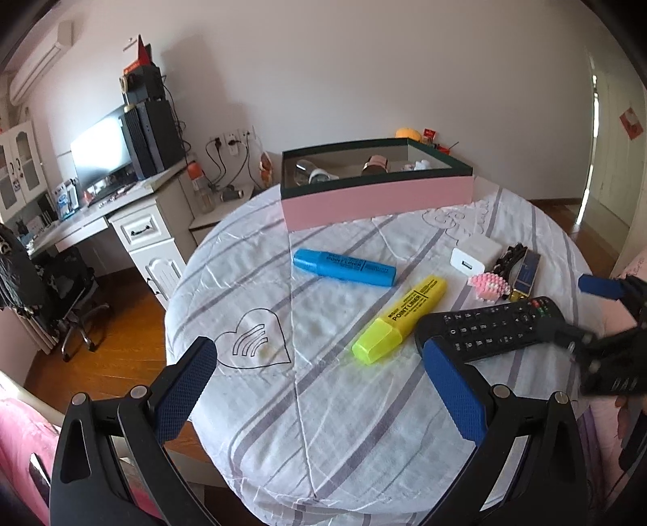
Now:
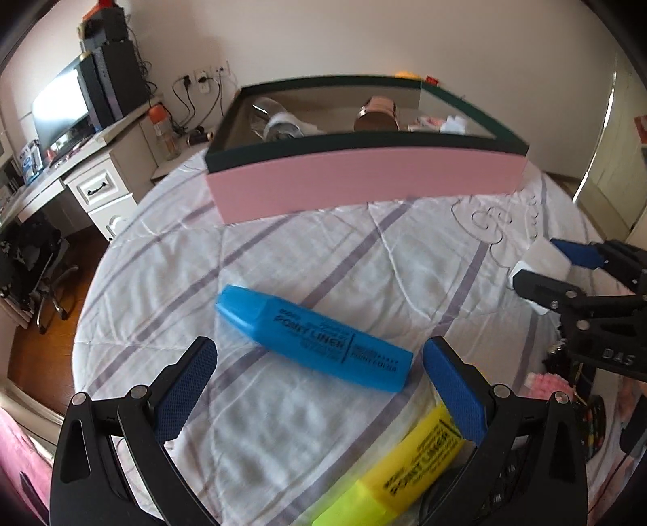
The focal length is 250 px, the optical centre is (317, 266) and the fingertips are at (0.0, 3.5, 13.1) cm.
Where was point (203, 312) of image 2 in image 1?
[283, 266]
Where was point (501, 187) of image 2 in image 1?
[459, 200]
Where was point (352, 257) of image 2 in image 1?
[363, 239]
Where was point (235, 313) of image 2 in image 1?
[304, 259]
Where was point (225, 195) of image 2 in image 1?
[291, 213]
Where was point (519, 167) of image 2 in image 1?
[469, 184]
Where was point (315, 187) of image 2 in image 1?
[340, 208]
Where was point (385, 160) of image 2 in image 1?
[378, 191]
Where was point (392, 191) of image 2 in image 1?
[384, 209]
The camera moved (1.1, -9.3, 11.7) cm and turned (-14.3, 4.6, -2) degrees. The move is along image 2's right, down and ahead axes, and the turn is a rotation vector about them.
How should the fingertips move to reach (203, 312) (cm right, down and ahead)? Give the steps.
Same point in image 1: (283, 266)
Lens distortion: small
With the camera's turn undone = (283, 266) rotated by (14.3, -4.6, 2) degrees = (262, 200)
Parallax in y = 200 − 312 = -112 px
Pixels from centre = 200 − 266 = -66 px
Depth = (focal length × move down − pixels from centre × move ahead) ÷ parallax = (250 × (-9.3) − (-66) × 11.7) ÷ (-112) = (-2325 − (-772.2)) ÷ (-112) = -1552.8 ÷ (-112) = 13.9 cm
Right of the camera ≈ -7.0 cm
Down from the camera ≈ 2.8 cm
From the fingertips = (right, down, depth) − fingertips = (-7.0, 2.8, 13.9) − (0.0, 3.5, 13.1) = (-7.0, -0.7, 0.8) cm
Would closing now pinch that exact spot? no
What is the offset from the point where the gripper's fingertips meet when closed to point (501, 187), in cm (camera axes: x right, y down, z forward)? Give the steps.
Same point in image 1: (459, 200)
Lens distortion: too large to triangulate
Depth by eye ≈ 18.4 cm
Right of the camera ≈ 17.8 cm
Down from the camera ≈ -7.6 cm
From the fingertips = (right, down, depth) − fingertips = (17.8, -7.6, 18.4) − (0.0, 3.5, 13.1) = (17.8, -11.1, 5.3) cm
Would closing now pinch that exact spot? no
